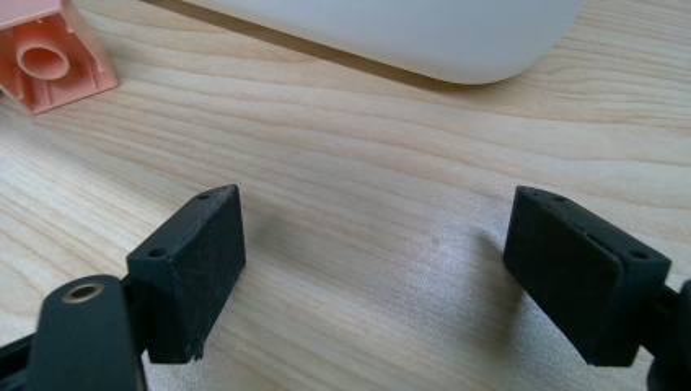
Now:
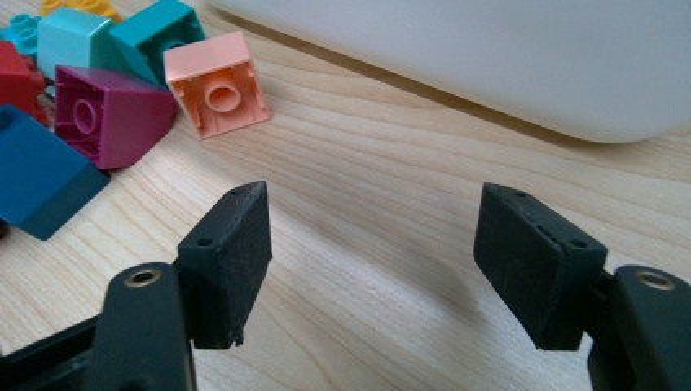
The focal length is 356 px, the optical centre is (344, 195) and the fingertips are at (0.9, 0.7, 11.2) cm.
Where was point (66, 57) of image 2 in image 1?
out of view
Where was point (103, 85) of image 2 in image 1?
out of view
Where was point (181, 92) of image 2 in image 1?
out of view
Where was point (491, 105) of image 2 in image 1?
[367, 54]
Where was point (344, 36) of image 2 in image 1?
out of view
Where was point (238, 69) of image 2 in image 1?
[54, 24]
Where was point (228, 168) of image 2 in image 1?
[66, 146]
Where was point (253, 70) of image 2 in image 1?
[73, 26]
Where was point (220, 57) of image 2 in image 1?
[21, 9]
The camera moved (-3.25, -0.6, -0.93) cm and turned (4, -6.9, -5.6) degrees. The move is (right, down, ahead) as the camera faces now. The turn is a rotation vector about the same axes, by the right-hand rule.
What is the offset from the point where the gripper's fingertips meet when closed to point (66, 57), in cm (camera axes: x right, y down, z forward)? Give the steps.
In image 1: out of view, so can't triangulate
Depth by eye: about 15.2 cm
Right of the camera: about -12.1 cm
Down from the camera: about -5.9 cm
From the fingertips = (right, down, depth) - fingertips = (-12.1, -5.9, 15.2) - (0.9, 0.7, 11.2) = (-13.0, -6.6, 4.0) cm
If I closed now, would that point be between the fingertips? no
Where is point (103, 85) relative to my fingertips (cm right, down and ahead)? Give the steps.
In image 1: out of view, so can't triangulate
Depth by eye: about 12.8 cm
Right of the camera = (x - centre x) * depth / focal length = (103 - 344) * 12.8 / 356 = -8.7 cm
Down from the camera = (y - centre y) * depth / focal length = (85 - 195) * 12.8 / 356 = -4.0 cm
From the fingertips = (right, down, depth) - fingertips = (-8.7, -4.0, 12.8) - (0.9, 0.7, 11.2) = (-9.6, -4.7, 1.6) cm
If I closed now, would that point be between the fingertips? no
